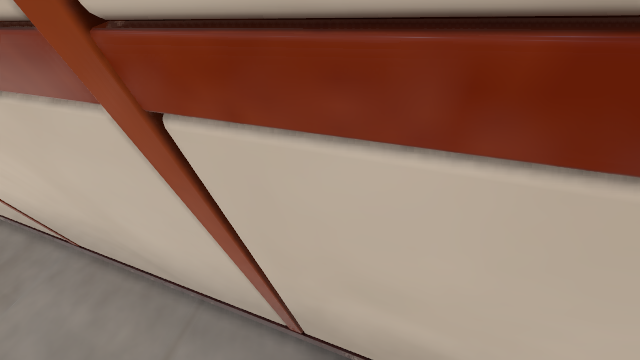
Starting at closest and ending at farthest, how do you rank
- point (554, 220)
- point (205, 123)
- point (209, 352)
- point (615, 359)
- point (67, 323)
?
point (554, 220), point (205, 123), point (615, 359), point (209, 352), point (67, 323)

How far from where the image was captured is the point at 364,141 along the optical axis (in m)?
0.156

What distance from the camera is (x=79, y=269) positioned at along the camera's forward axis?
1.163m

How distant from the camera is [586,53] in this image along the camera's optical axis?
87 mm

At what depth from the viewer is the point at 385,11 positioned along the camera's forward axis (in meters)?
0.100

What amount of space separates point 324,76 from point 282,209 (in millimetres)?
147

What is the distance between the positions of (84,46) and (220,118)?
0.311 feet

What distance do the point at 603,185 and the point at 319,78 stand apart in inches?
5.81

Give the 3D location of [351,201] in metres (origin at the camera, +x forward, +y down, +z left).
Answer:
(0.196, 0.017, -0.024)

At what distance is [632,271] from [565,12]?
169mm

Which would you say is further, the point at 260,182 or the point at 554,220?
the point at 260,182

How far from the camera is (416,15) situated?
100mm

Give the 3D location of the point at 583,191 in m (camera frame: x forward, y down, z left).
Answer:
(0.126, 0.006, -0.131)

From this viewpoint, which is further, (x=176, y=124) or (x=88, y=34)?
(x=176, y=124)

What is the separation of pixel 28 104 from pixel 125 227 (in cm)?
34.2

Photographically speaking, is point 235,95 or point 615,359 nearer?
point 235,95

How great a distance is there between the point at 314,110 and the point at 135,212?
1.390ft

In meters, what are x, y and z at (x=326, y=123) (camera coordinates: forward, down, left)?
(0.148, -0.033, -0.004)

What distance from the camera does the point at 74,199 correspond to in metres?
0.499

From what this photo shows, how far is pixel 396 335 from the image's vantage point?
0.444m

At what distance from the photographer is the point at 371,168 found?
163mm

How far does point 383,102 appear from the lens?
4.96 inches

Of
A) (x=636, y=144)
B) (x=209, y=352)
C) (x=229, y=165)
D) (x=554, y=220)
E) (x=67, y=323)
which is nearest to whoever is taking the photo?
(x=636, y=144)
